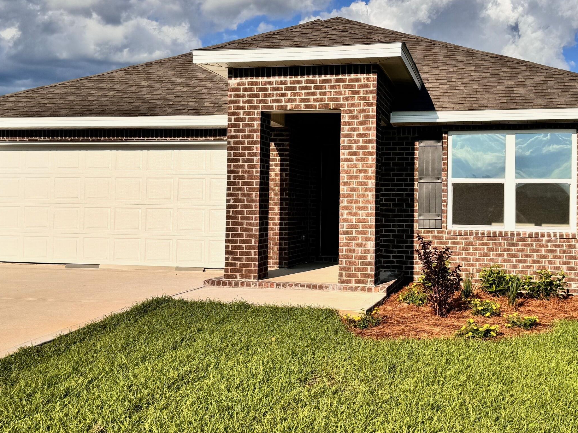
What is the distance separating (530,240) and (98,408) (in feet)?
25.8

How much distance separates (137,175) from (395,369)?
313 inches

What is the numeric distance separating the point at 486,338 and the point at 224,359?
9.78 ft

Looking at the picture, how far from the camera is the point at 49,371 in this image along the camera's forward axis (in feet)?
15.9

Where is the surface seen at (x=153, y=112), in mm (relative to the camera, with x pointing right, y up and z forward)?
(-2697, 2072, 11189)

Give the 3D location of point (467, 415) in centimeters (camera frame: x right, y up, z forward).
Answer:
(126, -139, 402)

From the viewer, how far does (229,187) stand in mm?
9127

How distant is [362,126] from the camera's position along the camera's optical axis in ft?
28.1

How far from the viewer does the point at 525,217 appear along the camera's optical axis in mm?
9806

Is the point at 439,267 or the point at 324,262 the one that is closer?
the point at 439,267

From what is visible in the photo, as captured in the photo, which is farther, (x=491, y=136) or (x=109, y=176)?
(x=109, y=176)

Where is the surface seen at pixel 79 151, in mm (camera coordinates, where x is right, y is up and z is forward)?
(-4358, 1365, 11787)

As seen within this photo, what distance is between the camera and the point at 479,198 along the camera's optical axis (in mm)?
9951

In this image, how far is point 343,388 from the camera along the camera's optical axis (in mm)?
4498

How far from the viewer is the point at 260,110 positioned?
897 centimetres

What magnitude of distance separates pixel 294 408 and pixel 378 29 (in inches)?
407

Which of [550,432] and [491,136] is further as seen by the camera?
[491,136]

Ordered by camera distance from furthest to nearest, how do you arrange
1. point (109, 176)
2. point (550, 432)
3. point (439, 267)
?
point (109, 176)
point (439, 267)
point (550, 432)

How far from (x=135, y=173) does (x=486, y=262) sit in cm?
699

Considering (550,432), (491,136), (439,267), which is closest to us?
(550,432)

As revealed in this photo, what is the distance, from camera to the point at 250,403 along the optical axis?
4.16m

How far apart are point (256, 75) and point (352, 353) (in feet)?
16.9

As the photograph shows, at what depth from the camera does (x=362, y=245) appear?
8640mm
